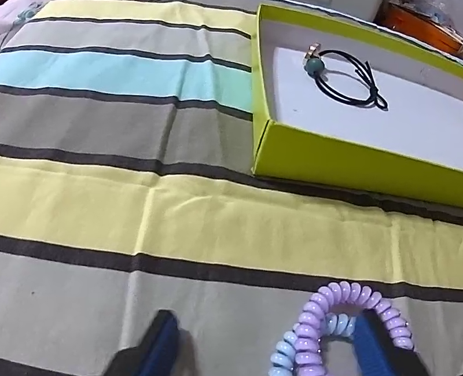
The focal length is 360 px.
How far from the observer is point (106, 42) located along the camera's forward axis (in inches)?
9.31

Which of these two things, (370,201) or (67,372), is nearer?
(67,372)

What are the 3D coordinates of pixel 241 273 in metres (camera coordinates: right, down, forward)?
(0.004, 0.035, 0.143)

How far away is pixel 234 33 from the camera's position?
26.9 centimetres

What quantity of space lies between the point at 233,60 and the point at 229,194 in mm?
120

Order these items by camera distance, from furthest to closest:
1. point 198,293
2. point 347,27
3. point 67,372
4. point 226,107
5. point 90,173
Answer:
point 347,27 > point 226,107 > point 90,173 > point 198,293 > point 67,372

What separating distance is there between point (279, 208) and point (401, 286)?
70 mm

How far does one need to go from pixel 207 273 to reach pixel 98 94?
0.129 meters

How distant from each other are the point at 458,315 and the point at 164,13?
0.306m

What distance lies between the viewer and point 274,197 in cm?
17.0

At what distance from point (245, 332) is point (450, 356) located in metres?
0.100

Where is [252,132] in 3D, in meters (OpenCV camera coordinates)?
(0.011, -0.031, 0.196)

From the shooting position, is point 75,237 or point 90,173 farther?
point 90,173

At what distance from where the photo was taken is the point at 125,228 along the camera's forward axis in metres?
0.147

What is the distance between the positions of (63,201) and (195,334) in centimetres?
8.4

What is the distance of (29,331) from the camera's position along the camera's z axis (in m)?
0.112

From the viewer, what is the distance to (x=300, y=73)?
0.802 ft

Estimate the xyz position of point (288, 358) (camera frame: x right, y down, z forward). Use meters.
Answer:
(0.020, 0.061, 0.117)

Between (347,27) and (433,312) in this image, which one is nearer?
(433,312)

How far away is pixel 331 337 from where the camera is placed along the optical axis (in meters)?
0.131

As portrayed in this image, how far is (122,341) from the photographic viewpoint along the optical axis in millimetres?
117

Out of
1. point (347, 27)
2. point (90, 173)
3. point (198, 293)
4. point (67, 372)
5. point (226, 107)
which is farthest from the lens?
point (347, 27)

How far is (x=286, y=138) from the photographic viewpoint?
0.513 ft
